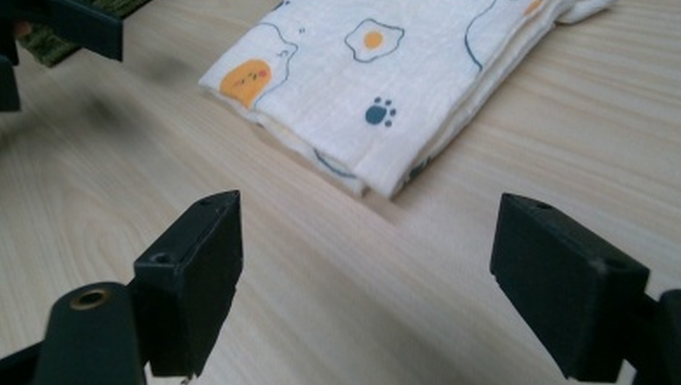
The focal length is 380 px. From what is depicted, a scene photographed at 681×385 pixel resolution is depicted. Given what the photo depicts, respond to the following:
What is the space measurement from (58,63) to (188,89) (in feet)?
0.54

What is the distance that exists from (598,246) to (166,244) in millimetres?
78

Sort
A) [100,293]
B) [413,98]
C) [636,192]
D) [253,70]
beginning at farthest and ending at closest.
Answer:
[253,70]
[413,98]
[636,192]
[100,293]

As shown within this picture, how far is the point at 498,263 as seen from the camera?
0.311ft

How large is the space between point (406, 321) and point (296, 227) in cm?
6.0

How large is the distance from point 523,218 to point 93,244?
19.5 cm

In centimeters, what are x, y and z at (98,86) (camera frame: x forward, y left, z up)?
(27.2, 17.9, 7.9)

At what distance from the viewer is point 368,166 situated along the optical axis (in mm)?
154

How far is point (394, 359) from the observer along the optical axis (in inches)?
4.94

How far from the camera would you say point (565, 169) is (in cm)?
14.7

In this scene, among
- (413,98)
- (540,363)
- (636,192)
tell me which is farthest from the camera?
(413,98)

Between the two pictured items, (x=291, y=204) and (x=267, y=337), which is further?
(x=291, y=204)

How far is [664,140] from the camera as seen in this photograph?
0.471ft

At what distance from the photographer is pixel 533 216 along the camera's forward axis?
0.08 metres

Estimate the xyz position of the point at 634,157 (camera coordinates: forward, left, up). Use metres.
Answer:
(0.143, -0.110, 0.013)

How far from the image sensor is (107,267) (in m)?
0.18

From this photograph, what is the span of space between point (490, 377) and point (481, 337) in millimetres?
12

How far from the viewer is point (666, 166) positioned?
138 mm

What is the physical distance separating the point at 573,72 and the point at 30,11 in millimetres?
277

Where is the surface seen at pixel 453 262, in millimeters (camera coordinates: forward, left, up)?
(138, -41, -25)

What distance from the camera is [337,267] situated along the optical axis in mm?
148

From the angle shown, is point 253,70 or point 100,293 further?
point 253,70

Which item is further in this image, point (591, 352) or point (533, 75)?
point (533, 75)
